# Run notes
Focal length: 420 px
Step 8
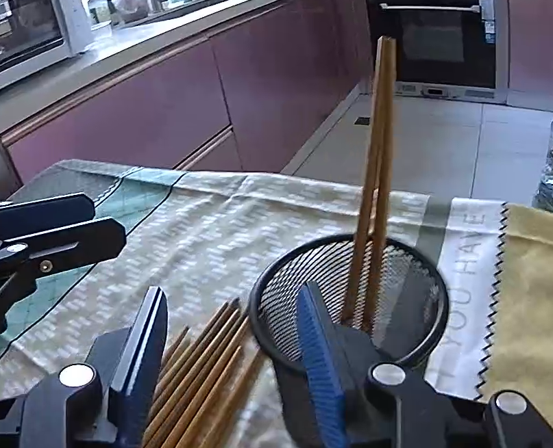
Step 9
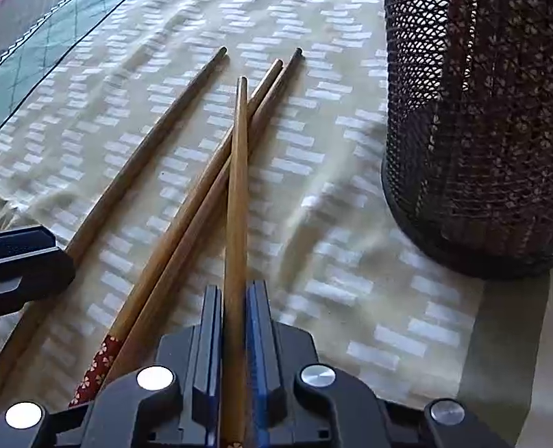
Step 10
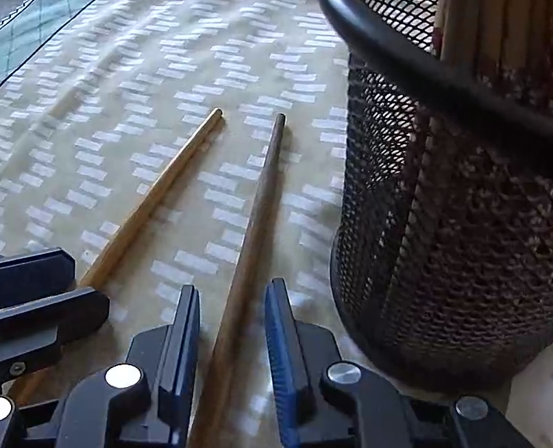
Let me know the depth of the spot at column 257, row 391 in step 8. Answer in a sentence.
I'd estimate 0.255 metres.
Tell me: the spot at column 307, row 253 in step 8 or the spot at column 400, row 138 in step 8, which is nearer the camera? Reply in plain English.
The spot at column 307, row 253 in step 8, by the look of it.
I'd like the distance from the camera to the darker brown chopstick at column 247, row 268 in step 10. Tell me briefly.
About 0.136 metres from the camera.
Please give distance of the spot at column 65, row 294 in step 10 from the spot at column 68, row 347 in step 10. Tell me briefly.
About 0.024 metres, straight-line.
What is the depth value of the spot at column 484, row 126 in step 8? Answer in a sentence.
Its depth is about 1.974 metres.
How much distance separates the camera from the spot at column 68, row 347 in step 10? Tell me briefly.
Close to 0.126 metres.
